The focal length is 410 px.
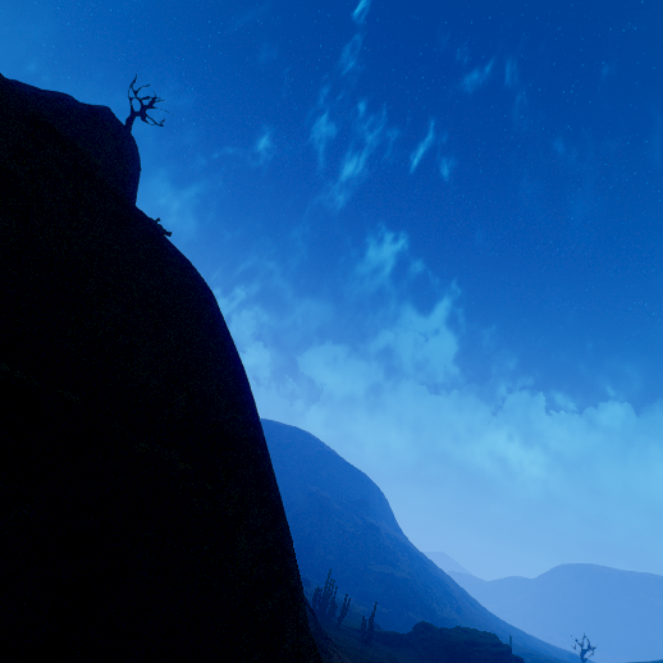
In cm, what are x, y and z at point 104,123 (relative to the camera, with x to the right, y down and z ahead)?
(-1149, -1059, 2040)

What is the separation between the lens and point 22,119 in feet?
34.6

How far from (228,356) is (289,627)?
7774mm

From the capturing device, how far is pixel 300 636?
1032 cm

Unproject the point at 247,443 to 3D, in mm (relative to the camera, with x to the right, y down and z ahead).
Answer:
(-2443, 3248, 12367)

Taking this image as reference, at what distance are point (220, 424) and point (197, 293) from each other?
4.68 meters

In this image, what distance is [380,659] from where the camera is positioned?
38772mm

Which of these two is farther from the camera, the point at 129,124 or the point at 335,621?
the point at 335,621

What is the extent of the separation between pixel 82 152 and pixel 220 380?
8.32 metres

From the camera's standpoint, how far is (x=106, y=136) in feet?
66.5

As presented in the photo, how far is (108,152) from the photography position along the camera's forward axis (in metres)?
19.6

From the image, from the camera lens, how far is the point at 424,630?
57.3 m

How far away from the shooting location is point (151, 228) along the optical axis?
14.8 metres

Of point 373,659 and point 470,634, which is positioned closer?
point 373,659

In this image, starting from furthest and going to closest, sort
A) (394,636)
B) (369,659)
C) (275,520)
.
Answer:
(394,636) > (369,659) > (275,520)

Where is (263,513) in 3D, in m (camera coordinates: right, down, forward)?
(-1.73, 4.61, 10.84)

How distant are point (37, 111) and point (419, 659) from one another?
205 feet

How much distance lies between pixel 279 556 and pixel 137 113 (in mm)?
26132

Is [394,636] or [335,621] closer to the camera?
[394,636]

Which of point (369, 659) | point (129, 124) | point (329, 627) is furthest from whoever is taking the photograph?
point (329, 627)

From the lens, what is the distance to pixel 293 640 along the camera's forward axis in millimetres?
9798

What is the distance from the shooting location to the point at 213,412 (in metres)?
12.4

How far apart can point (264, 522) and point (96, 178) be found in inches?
449
